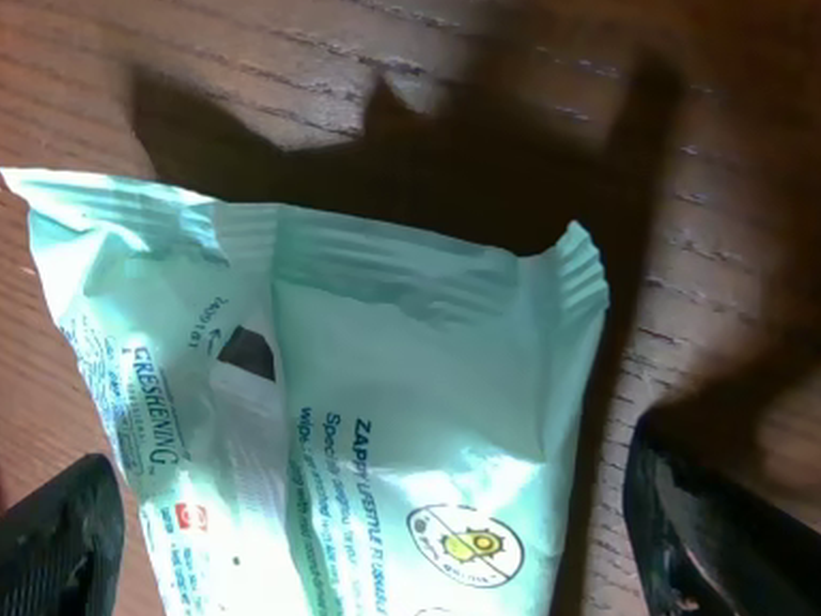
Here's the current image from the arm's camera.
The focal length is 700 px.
If the end effector wanted to touch the green packet at (336, 360), how should it shift along each of its own axes in millimeters? Roughly is fine. Say it as you would aloud.

left by two millimetres, up by twenty-four millimetres, back by one millimetre

